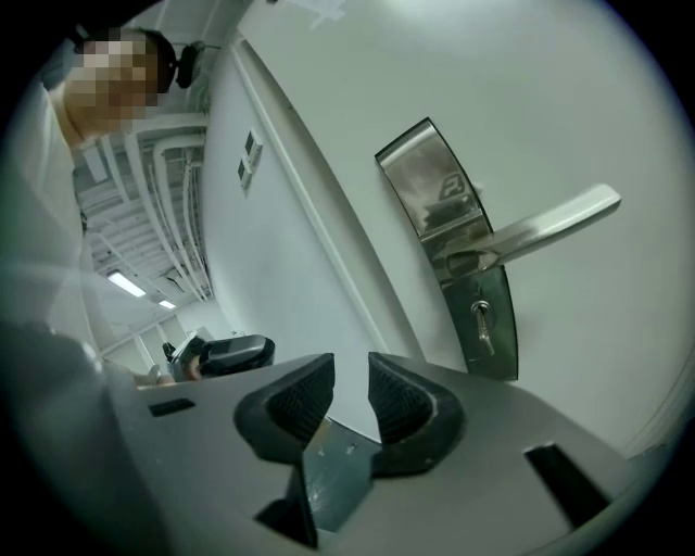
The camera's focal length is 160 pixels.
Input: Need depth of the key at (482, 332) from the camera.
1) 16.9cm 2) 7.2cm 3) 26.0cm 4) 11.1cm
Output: 1) 16.9cm
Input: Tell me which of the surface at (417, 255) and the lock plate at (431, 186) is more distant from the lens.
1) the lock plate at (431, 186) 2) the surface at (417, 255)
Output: 2) the surface at (417, 255)
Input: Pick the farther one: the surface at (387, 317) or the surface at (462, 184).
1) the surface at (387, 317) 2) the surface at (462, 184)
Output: 1) the surface at (387, 317)
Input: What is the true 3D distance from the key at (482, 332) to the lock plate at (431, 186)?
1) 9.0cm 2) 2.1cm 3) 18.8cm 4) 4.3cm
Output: 3) 18.8cm
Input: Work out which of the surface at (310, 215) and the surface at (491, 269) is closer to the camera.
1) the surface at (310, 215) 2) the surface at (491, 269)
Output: 2) the surface at (491, 269)
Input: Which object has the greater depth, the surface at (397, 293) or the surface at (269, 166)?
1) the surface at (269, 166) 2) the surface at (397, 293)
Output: 1) the surface at (269, 166)
